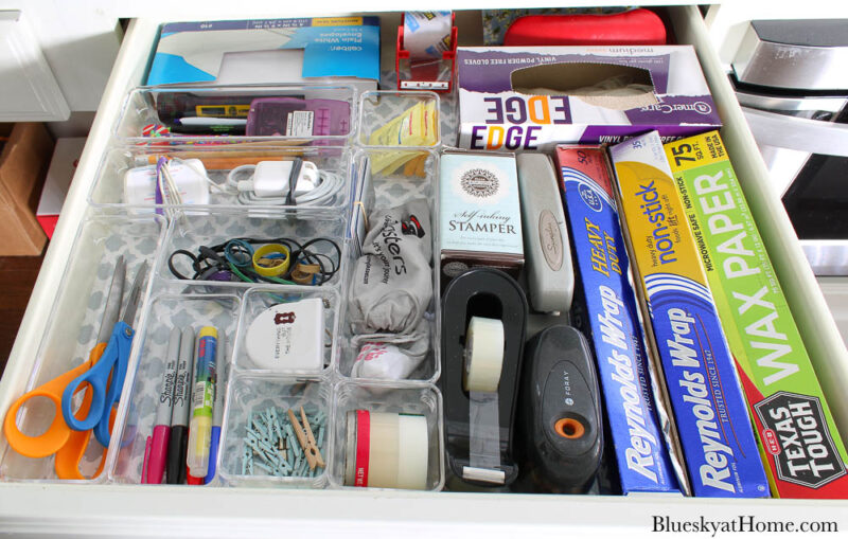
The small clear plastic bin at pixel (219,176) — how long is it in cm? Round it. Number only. 24
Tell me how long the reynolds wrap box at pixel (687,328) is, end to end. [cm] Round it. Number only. 30
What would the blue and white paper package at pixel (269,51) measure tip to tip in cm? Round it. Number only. 23
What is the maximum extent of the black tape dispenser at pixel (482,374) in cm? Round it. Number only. 17
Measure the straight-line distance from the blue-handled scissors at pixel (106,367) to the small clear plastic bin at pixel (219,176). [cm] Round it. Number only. 23
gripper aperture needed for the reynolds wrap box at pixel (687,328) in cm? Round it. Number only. 6
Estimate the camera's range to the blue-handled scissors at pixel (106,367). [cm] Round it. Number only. 65
